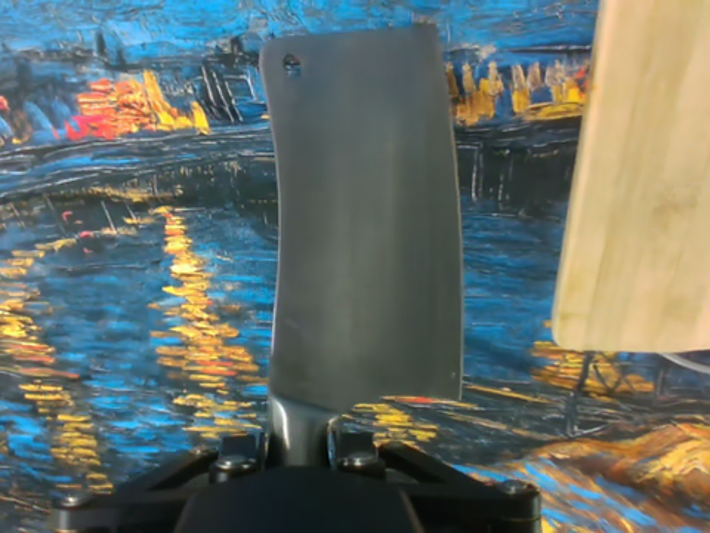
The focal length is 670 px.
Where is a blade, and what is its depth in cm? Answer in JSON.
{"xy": [346, 91], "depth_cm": 32.6}
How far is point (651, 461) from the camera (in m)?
0.496
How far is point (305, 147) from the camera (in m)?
0.346
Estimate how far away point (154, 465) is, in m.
0.577
